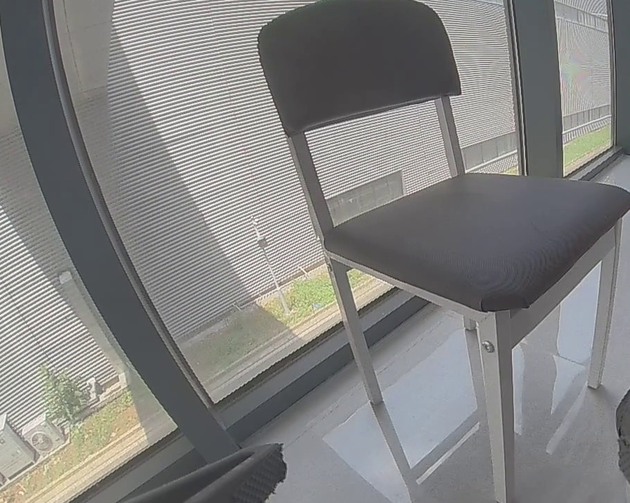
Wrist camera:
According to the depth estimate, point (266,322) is 88.5 cm from the camera.
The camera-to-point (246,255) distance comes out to 83.0 cm.
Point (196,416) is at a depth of 64.1 cm.
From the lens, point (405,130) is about 99.0 cm away.
